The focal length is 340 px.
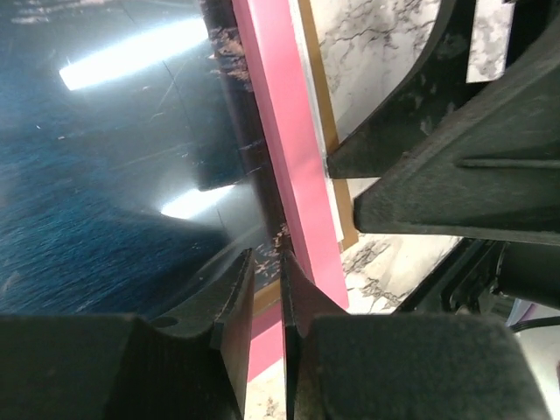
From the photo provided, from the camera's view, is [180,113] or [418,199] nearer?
[418,199]

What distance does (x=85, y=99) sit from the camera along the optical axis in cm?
12.4

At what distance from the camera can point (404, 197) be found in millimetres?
111

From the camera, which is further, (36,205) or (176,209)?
(176,209)

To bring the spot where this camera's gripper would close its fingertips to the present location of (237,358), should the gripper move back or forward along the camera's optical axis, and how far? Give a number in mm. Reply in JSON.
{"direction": "back", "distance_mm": 56}

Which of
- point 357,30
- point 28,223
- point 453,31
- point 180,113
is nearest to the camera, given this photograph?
point 28,223

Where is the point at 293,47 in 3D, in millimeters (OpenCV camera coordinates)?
(5, -73, 150)

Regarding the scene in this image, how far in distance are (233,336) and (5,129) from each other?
0.102m

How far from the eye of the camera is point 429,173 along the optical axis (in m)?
0.108

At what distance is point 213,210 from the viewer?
15.8cm

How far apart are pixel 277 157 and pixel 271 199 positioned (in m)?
0.024

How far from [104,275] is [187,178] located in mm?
51

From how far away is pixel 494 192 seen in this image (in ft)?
0.355

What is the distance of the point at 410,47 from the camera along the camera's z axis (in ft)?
0.766

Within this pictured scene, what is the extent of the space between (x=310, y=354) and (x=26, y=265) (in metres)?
0.125

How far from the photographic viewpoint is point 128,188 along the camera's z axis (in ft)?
0.446

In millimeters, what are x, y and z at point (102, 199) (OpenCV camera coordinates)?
(-69, -6, 131)

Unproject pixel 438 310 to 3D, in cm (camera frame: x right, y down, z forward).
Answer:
(13.8, 8.5, 30.2)

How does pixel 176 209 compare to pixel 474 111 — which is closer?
pixel 474 111

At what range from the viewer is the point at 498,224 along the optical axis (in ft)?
0.362

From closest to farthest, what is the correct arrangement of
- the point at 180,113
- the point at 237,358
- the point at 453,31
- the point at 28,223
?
the point at 237,358, the point at 28,223, the point at 180,113, the point at 453,31

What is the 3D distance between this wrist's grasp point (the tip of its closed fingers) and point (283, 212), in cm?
3.6

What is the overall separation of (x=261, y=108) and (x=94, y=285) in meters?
0.102

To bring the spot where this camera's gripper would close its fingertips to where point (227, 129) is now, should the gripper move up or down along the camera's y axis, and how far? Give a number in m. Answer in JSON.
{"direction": "up", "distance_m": 0.057}

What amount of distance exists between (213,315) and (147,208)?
7.8cm

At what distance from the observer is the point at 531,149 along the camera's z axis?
10.4cm

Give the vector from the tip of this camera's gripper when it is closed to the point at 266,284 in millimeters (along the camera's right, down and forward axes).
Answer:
(-2, 18, 31)
